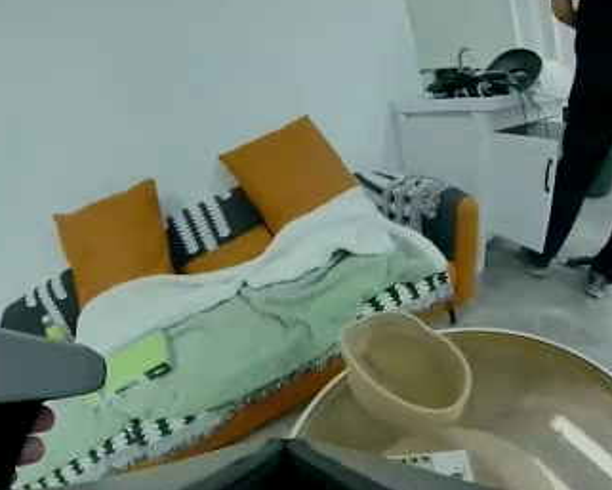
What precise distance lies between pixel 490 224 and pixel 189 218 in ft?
4.171

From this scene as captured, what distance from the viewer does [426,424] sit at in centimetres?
30.1

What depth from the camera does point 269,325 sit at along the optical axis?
0.694 m

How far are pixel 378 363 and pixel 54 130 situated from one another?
3.960ft

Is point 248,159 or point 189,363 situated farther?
point 248,159

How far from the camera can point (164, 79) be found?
3.009ft

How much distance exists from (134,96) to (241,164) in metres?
0.455

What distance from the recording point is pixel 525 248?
1.360 meters

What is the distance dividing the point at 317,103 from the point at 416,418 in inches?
47.67

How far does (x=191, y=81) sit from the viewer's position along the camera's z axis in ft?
3.152

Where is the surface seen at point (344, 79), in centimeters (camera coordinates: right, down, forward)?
(17.0, -73.6, 122.2)

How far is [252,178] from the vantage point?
101.8cm

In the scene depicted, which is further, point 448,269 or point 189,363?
point 448,269

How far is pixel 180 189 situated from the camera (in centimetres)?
103.8

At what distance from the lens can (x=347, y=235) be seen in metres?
0.886

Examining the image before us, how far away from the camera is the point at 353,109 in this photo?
50.43 inches

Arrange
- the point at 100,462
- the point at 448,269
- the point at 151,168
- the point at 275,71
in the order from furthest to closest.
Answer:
the point at 275,71 → the point at 151,168 → the point at 448,269 → the point at 100,462

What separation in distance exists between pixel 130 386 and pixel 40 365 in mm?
641

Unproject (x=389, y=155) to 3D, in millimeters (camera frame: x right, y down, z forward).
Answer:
(419, -457, 1432)

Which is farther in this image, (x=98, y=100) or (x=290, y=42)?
(x=290, y=42)

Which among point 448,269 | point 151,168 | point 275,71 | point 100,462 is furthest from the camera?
point 275,71

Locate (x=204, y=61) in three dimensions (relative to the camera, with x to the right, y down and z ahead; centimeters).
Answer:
(-35.5, -68.3, 96.3)

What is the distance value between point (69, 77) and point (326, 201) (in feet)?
3.265
